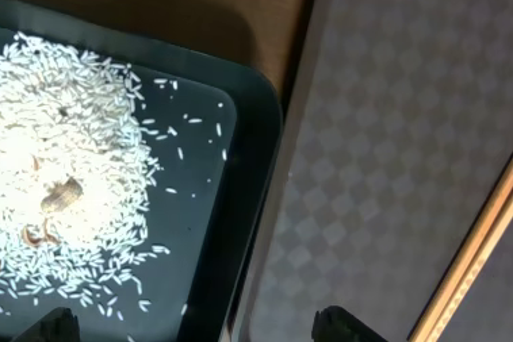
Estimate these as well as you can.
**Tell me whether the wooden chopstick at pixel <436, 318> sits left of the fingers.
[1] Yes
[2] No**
2

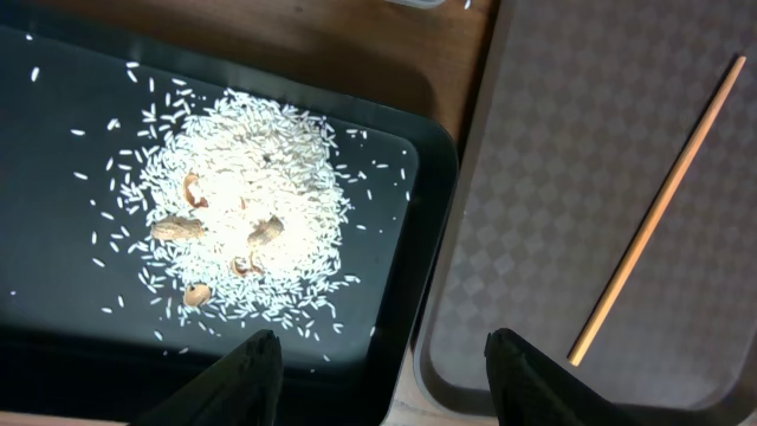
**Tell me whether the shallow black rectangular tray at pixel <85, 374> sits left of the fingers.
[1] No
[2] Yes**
2

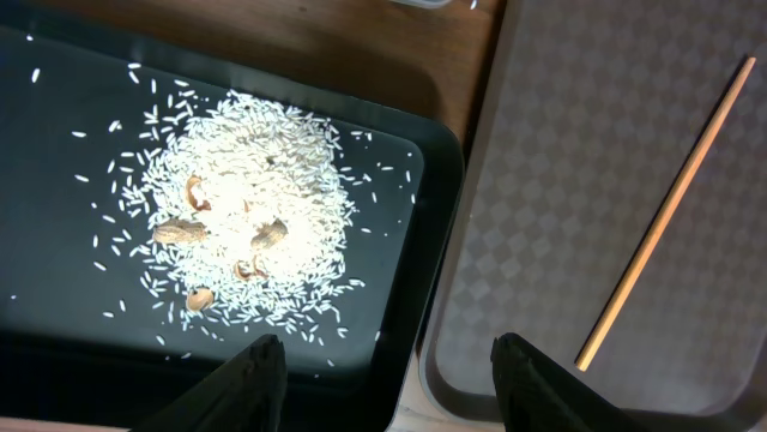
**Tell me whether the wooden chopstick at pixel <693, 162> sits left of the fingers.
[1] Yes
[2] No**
2

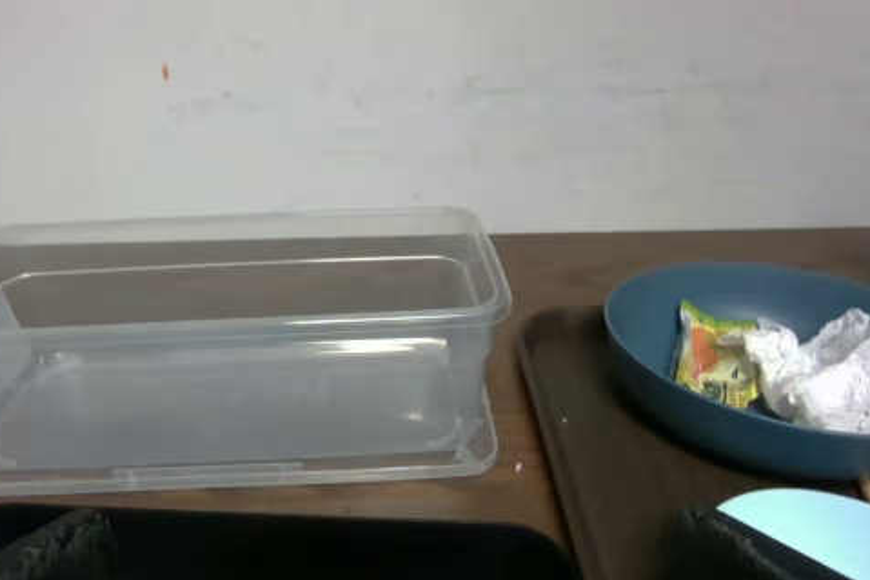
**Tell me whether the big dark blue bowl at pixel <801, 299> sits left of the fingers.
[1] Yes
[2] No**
2

